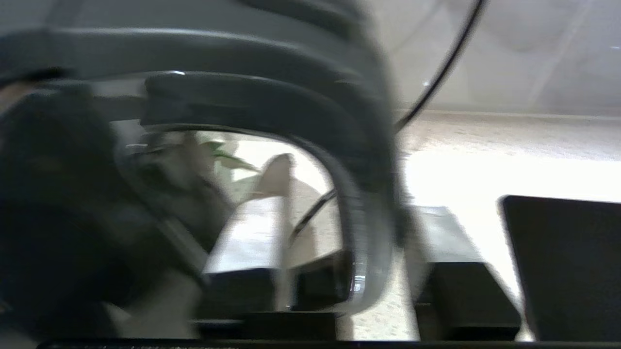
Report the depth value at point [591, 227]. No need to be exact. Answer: Its depth is about 255 mm.
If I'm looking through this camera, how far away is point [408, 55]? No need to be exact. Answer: Close to 258 mm.
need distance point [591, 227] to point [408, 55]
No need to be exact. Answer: Looks like 206 mm.
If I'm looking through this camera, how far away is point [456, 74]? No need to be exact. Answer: 262 mm, roughly.
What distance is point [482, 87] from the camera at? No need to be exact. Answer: Depth: 268 mm.
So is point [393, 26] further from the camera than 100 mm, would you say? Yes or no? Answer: yes
